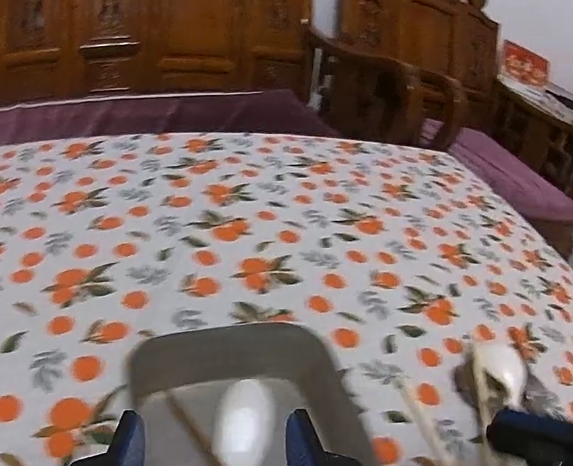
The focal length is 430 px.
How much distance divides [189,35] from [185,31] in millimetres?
18

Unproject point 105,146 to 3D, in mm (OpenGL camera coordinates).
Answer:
(-242, 127, -549)

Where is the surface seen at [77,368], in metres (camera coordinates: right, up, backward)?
(-0.142, -0.090, -0.257)

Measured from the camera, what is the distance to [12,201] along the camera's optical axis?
409mm

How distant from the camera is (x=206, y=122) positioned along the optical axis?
1009 mm

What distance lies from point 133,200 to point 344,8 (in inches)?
44.81

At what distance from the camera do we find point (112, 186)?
1.516 feet

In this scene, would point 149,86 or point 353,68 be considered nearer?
point 353,68

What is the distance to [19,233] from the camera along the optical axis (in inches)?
14.43

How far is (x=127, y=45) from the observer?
3.523ft

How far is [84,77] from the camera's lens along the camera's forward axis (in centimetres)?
105.6

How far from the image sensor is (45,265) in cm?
33.6

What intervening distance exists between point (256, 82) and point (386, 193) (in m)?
0.796

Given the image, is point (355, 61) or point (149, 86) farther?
point (149, 86)

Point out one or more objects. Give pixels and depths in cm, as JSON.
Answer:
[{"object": "grey metal tray", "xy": [162, 360], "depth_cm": 23.8}, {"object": "white spoon", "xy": [244, 434], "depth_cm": 23.0}, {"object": "orange-print cloth", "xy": [218, 231], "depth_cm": 42.4}]

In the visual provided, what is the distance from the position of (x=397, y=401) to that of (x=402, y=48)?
53.68 inches

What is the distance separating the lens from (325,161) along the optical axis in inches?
24.56

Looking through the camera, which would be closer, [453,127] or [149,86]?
[453,127]
